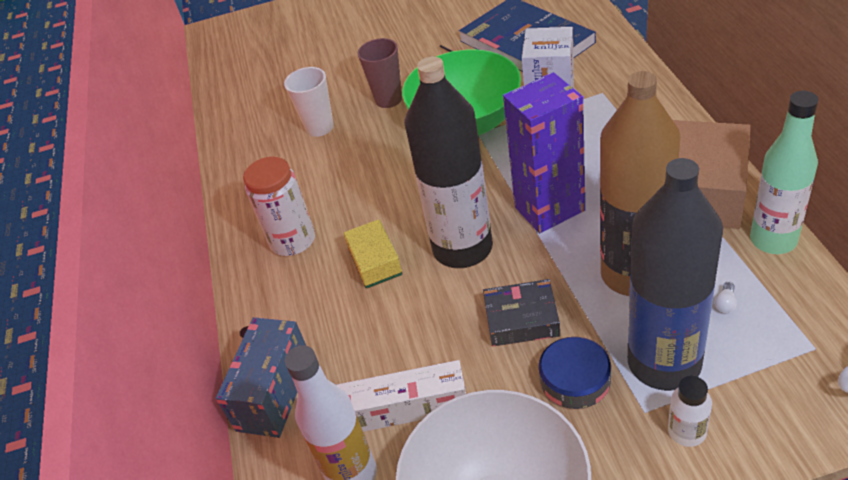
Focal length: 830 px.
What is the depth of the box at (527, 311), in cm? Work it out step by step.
Actual size ≈ 8.7 cm
Edge pixels: (487, 318), (555, 307)
Size in pixels = sqrt((555 - 487)^2 + (318 - 307)^2) = 69 px
Distance = focal length * actual size / size in pixels = 830 * 8.7 / 69 = 104.7 cm
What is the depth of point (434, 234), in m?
1.12
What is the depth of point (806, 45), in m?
1.44
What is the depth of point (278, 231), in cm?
117.9
